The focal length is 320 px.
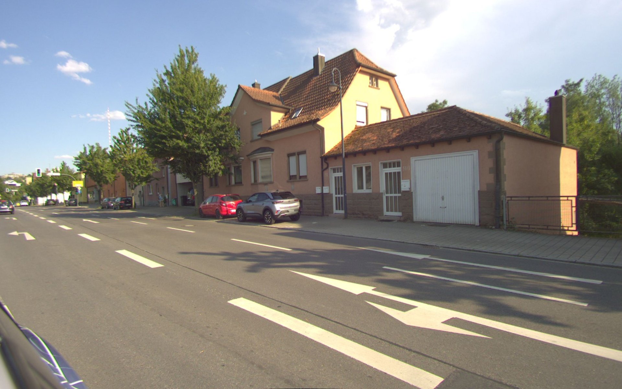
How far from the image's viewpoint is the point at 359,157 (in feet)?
49.6

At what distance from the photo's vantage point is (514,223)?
35.4 feet

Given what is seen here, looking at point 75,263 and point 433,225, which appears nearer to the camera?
point 75,263

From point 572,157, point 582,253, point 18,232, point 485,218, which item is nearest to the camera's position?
point 582,253

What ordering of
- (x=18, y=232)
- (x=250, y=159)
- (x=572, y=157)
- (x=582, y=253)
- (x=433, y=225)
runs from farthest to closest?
(x=250, y=159), (x=572, y=157), (x=18, y=232), (x=433, y=225), (x=582, y=253)

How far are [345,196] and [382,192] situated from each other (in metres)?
1.81

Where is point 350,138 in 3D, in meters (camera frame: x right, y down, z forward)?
(2.38, -2.87, 17.33)

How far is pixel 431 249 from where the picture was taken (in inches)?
324

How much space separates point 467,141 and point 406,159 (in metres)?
2.49

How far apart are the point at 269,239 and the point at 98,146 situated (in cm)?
4545

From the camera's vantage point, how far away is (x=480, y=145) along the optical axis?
36.2 ft

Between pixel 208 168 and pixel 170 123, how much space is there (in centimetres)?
356

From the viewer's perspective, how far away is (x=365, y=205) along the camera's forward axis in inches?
587

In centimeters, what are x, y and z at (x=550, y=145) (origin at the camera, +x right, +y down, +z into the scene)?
(1076, -207, 1422)

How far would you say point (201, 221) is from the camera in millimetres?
19933

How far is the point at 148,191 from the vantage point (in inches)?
1667

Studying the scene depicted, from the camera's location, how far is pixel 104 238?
12095 millimetres

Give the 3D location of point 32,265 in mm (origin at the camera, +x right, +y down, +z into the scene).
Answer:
(-6146, 1578, 7264)

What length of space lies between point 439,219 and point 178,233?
10.2 meters

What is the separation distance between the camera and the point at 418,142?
12.5m

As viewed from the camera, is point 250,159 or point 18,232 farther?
point 250,159

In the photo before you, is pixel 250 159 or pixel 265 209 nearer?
pixel 265 209

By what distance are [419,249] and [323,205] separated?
29.4ft
